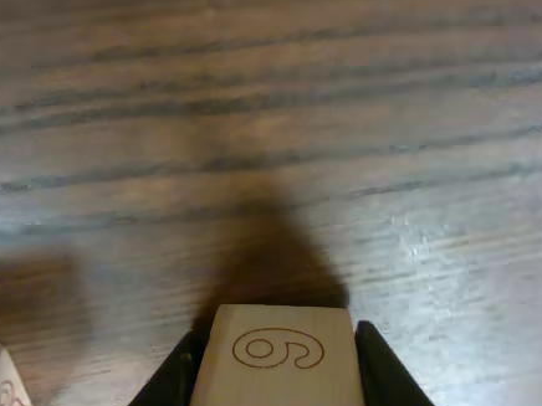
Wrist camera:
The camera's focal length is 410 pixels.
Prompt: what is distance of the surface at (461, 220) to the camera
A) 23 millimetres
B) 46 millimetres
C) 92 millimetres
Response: C

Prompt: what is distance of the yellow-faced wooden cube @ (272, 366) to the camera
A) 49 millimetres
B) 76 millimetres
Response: B

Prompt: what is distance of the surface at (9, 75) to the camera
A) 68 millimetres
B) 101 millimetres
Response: A

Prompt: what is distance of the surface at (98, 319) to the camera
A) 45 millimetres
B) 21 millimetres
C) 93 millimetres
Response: C

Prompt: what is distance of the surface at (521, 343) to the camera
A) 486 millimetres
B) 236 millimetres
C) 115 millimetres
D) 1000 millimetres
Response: C

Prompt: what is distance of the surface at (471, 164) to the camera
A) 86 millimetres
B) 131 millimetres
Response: A

